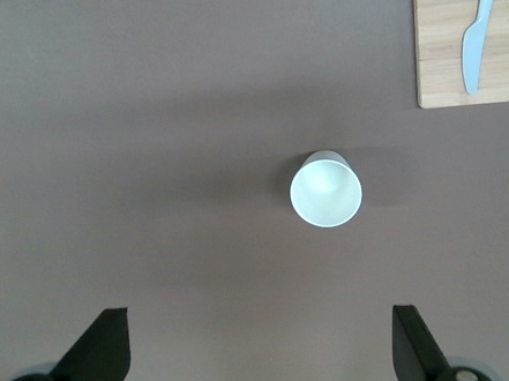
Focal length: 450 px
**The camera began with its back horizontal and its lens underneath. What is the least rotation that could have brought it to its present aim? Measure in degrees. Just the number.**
21

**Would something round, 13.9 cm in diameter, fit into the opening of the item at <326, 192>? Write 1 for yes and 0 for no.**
0

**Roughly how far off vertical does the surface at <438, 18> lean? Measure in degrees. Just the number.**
88

